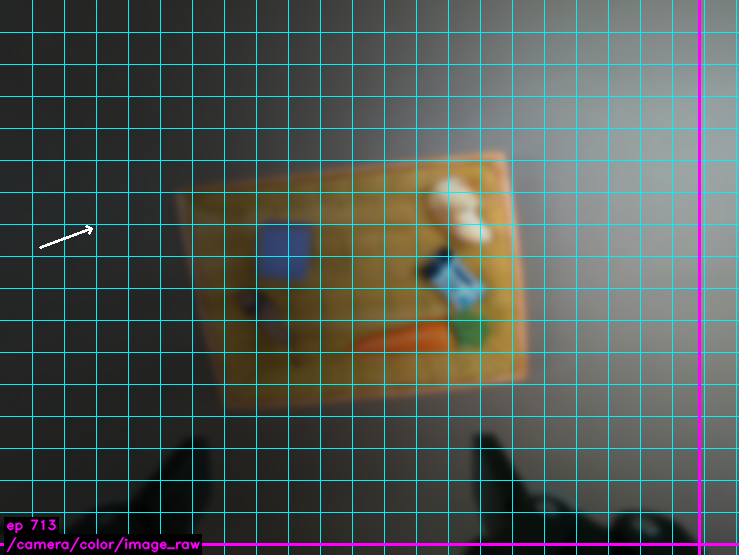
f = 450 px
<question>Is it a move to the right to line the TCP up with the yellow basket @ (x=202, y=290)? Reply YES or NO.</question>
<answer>NO</answer>
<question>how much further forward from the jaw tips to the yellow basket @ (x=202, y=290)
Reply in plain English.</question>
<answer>Moving straight along its axis, the tool tip reaches the level of the yellow basket @ (x=202, y=290) after 0.382 metres.</answer>
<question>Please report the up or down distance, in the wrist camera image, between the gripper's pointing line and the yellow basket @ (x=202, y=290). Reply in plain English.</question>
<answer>The gripper's vertical error to the yellow basket @ (x=202, y=290), expressed in its own frame, is 0.002 metres up.</answer>
